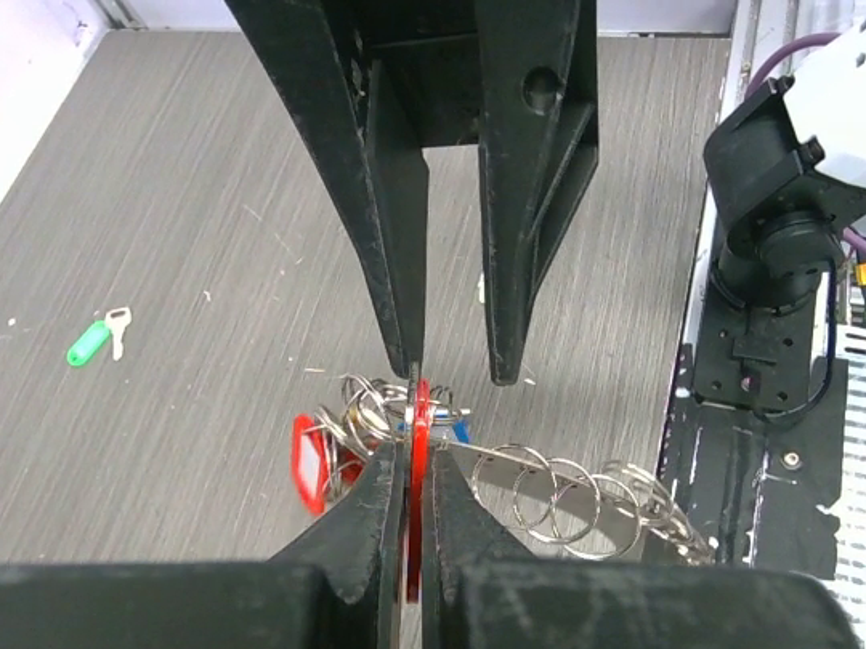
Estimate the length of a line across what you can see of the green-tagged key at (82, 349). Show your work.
Real size: about 4.7 cm
Opposite edges: (70, 364), (106, 325)
Size in the image = sqrt((106 - 70)^2 + (364 - 325)^2) = 53 px
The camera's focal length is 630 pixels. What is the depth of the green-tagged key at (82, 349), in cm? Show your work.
Depth = focal length * real size / size in the image = 630 * 4.7 / 53 = 55.9 cm
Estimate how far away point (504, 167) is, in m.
0.14
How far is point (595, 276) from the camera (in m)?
0.48
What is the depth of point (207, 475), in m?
0.49
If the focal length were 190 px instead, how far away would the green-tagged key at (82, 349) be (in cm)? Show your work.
Depth = focal length * real size / size in the image = 190 * 4.7 / 53 = 16.8 cm
